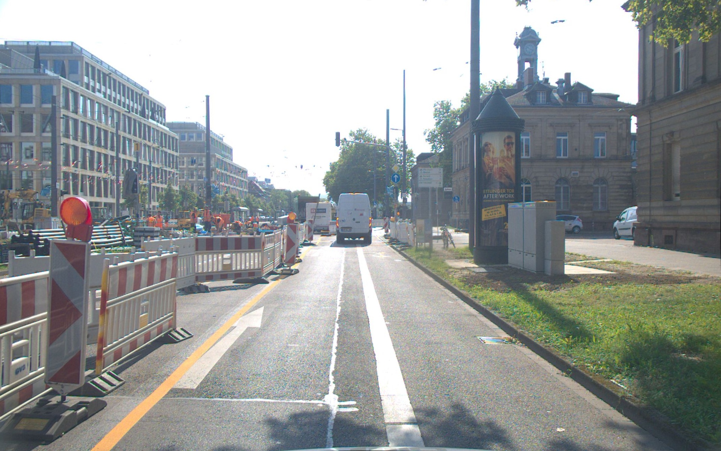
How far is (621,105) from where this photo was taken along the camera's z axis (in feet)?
172

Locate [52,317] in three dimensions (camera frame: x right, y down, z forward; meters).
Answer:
(-2.38, 0.69, 4.58)

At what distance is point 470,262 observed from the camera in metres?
18.6

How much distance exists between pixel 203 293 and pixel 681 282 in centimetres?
909

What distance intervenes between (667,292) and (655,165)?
16.1m

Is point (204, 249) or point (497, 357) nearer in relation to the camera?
point (497, 357)

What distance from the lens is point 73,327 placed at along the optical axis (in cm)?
451

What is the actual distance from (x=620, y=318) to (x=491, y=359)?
2.39 m

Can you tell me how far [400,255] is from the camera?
2385 centimetres

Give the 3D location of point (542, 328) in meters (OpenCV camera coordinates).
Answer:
(2.20, 1.27, 7.57)

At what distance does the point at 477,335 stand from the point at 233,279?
7.49m

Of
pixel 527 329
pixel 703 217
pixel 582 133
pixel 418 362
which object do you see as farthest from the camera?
pixel 582 133

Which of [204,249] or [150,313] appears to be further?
[204,249]

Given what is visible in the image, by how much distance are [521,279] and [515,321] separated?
4.82 meters

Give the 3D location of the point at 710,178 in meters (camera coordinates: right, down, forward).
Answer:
(11.61, -1.40, 20.48)

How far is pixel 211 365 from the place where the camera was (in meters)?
6.03

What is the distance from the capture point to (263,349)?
6939 millimetres

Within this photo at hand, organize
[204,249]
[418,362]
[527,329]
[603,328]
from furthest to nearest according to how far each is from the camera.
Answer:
[204,249]
[527,329]
[603,328]
[418,362]

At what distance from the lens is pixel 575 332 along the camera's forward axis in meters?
7.31

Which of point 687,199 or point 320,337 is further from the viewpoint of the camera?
point 687,199

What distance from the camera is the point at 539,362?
6.65 metres

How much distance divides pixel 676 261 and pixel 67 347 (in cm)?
1554

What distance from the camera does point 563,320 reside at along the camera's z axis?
8.17 meters
